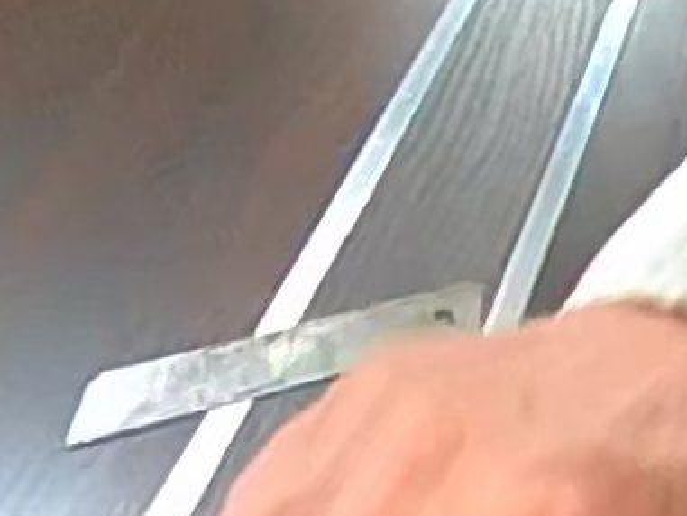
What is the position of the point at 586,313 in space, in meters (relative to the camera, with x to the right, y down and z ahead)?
(0.046, 0.010, 0.257)

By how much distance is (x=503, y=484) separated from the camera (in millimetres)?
205

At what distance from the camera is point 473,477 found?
20.7 cm

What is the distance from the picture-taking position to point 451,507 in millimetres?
206

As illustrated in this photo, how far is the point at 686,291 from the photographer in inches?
9.70

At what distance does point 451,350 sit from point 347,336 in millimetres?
81

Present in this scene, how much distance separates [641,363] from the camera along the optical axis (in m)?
0.235

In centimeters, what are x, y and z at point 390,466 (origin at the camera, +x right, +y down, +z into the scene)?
(0.8, 3.4, 22.4)

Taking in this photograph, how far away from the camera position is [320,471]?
0.778 feet

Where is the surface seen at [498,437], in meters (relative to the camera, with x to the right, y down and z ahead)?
(0.024, 0.028, 0.215)

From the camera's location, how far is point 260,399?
12.60 inches

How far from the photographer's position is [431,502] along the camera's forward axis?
21.0 cm

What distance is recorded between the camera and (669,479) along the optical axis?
0.679 feet

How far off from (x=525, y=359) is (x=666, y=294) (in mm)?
30
